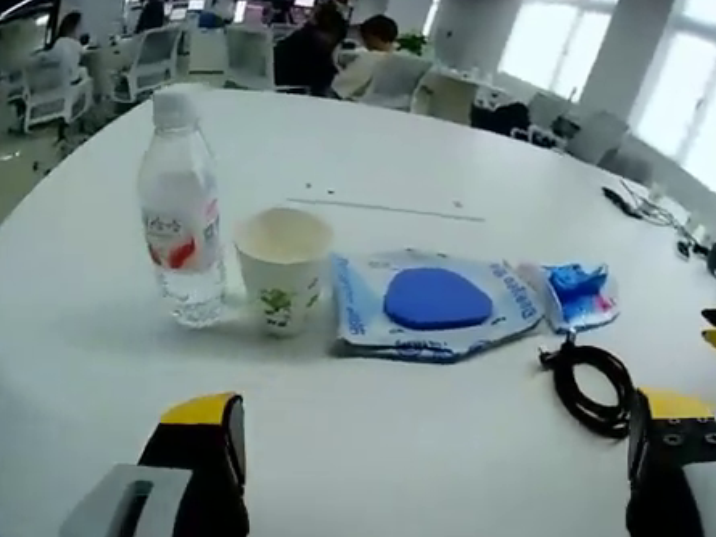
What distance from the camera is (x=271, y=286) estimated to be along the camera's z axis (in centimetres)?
22.5

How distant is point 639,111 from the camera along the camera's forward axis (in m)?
1.736

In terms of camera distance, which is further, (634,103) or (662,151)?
(634,103)

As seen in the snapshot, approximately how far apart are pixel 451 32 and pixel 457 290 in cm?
615.2

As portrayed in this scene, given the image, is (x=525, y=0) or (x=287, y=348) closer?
(x=287, y=348)

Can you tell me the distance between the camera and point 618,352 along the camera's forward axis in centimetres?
30.1

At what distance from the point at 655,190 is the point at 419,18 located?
16.937ft

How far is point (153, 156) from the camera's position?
17.0cm

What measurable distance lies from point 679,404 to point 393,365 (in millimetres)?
213

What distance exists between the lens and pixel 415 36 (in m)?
2.926

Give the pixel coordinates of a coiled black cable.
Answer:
(592, 383)

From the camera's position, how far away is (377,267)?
33.4 centimetres

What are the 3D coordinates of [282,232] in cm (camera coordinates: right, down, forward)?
(-5.5, -2.5, 24.2)

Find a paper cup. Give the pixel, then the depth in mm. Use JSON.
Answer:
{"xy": [282, 270], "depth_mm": 216}

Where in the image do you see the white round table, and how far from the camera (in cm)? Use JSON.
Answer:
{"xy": [409, 468], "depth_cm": 19.6}

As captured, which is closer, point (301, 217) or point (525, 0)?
point (301, 217)

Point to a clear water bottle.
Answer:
(182,230)

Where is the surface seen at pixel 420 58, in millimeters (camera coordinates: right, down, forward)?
(333, -1291, 1787)

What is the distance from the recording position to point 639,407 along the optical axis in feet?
0.246

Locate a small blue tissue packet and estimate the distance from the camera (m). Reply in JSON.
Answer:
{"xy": [580, 295], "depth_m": 0.351}

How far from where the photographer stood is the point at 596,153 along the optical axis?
1541mm

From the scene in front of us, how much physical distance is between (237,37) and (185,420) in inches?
87.75
